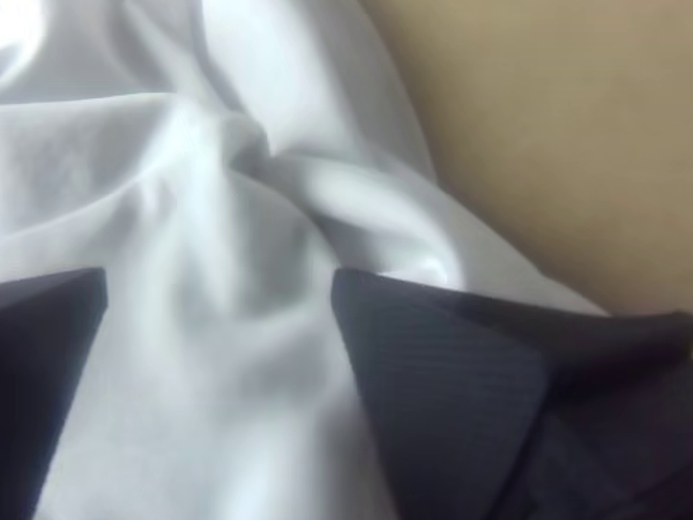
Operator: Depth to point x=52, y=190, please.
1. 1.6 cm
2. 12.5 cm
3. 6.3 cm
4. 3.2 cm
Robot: 2
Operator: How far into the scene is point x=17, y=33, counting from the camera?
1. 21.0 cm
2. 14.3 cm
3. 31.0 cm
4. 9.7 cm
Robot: 2
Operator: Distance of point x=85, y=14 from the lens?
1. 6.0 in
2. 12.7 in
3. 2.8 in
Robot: 1
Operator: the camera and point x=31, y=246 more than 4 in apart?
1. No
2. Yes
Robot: 2
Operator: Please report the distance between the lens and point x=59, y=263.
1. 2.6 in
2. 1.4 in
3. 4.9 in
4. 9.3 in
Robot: 3
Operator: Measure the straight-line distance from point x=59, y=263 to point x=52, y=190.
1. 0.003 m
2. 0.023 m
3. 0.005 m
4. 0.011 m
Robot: 2
